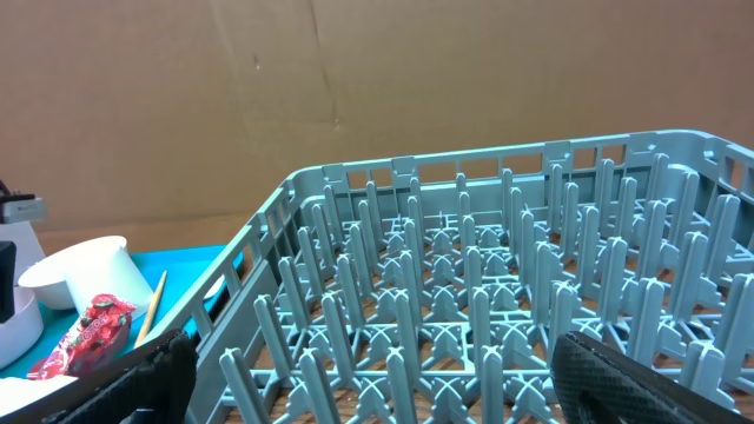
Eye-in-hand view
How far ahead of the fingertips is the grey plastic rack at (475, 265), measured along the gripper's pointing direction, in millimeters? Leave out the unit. 187
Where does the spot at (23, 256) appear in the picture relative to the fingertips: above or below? above
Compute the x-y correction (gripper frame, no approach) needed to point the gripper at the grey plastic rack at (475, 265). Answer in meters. right: 0.079 / down: 0.095
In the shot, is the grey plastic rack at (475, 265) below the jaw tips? no
